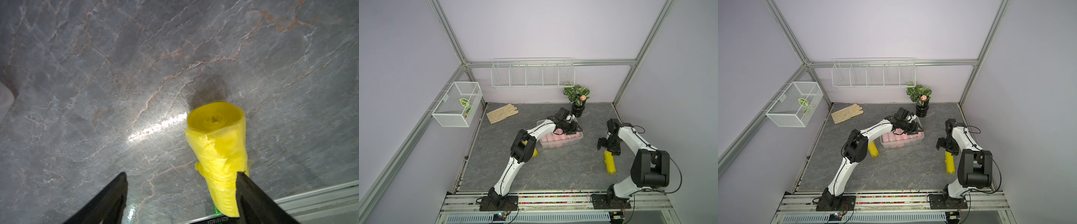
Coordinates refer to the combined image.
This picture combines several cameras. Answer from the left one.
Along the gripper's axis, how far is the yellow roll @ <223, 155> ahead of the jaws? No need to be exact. 1 centimeter
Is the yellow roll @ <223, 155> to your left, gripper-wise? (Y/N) N
